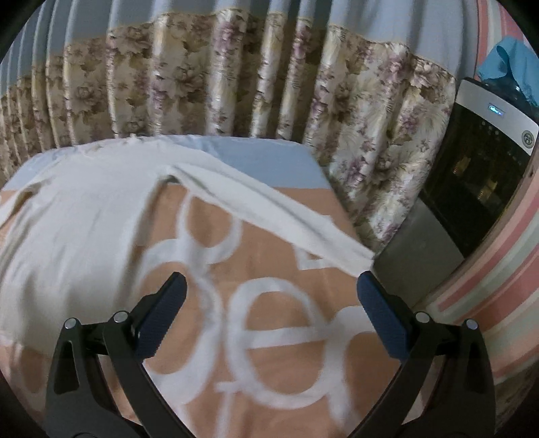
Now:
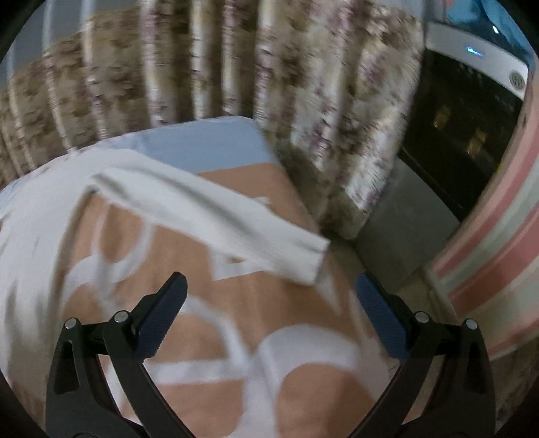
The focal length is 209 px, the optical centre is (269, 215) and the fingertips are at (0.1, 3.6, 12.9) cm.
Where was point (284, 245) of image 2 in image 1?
[347, 251]
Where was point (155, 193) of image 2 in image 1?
[243, 195]
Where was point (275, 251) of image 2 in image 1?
[342, 255]
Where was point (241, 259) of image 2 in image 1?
[319, 257]
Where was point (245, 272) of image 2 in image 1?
[322, 266]
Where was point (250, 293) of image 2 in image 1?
[326, 281]
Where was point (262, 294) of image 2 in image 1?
[334, 282]
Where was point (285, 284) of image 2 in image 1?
[350, 277]
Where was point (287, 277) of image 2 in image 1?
[350, 273]
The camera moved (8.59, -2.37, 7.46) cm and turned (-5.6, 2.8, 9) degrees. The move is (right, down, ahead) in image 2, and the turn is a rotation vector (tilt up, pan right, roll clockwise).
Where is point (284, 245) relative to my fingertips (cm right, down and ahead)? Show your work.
Match in image 1: (347, 251)
Lens distortion: too large to triangulate
Depth ≈ 20.9 cm
Right of the camera = (x − centre x) × depth ÷ focal length = (284 − 269) × 20.9 ÷ 209 = 1.5 cm
Down from the camera = (y − centre y) × depth ÷ focal length = (245 − 215) × 20.9 ÷ 209 = 3.0 cm
Offset = (right, down, depth) − fingertips = (1.5, 3.0, 20.9) − (0.1, 3.6, 12.9) = (1.4, -0.6, 8.0) cm
Would the fingertips close on that exact spot? no
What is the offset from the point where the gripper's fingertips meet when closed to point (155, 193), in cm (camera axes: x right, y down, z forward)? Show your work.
Match in image 1: (243, 195)
Lens distortion: too large to triangulate
Depth ≈ 24.4 cm
Right of the camera ≈ -15.0 cm
Down from the camera ≈ -2.9 cm
Offset = (right, down, depth) − fingertips = (-15.0, -2.9, 24.4) − (0.1, 3.6, 12.9) = (-15.1, -6.5, 11.5) cm
Would the fingertips close on that exact spot? no
